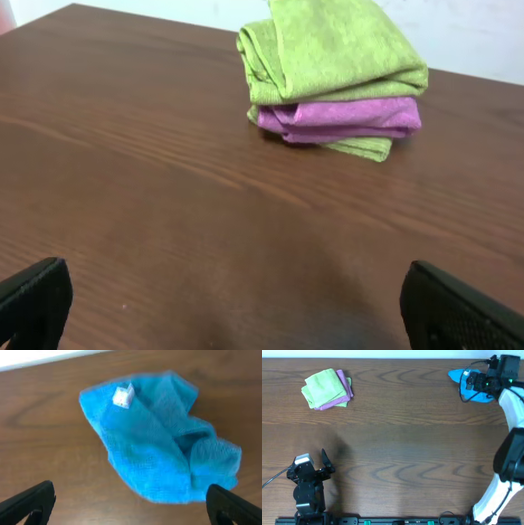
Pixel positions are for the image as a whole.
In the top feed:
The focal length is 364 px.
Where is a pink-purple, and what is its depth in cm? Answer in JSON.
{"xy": [347, 116], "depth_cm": 32.5}
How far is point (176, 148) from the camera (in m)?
0.374
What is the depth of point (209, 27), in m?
0.640
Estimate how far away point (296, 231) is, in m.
0.297
